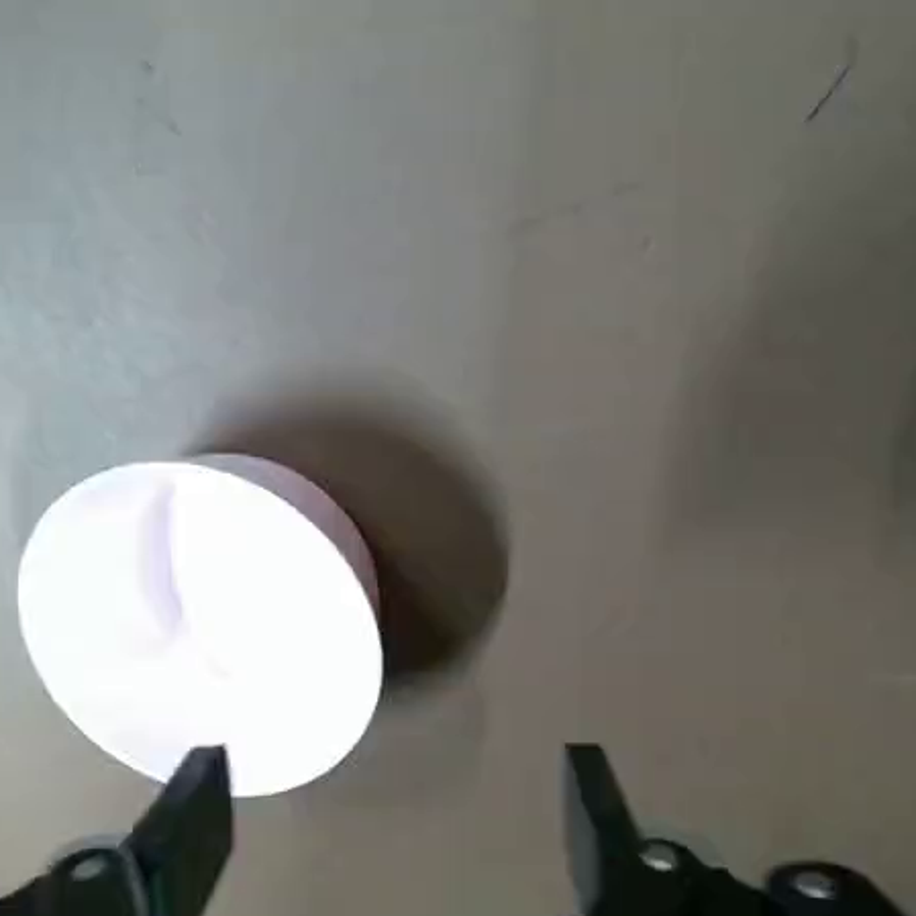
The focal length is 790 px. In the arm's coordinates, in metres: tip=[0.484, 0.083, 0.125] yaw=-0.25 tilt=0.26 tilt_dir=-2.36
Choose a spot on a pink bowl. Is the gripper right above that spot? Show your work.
Pink bowl: pixel (198, 623)
Where the gripper would land: (469, 535)
Error right in the picture ~ -0.103 m
Error up in the picture ~ -0.042 m
Picture right, in the arm's axes = (cos(yaw), sin(yaw)) = (cos(-0.25), sin(-0.25)) = (0.969, -0.247)
Picture up, in the arm's axes = (-sin(yaw), cos(yaw)) = (0.247, 0.969)
Move = error right * picture right + error up * picture up = -0.103 * (0.969, -0.247) + (-0.042) * (0.247, 0.969) = (-0.110, -0.015) m
New position = tip + move = (0.484, 0.083) + (-0.110, -0.015) = (0.374, 0.068) m
Distance to move = sqrt((-0.110)**2 + (-0.015)**2) = 0.111 m
Lined up (within 0.02 m)? 0.111 >= 0.02, so no
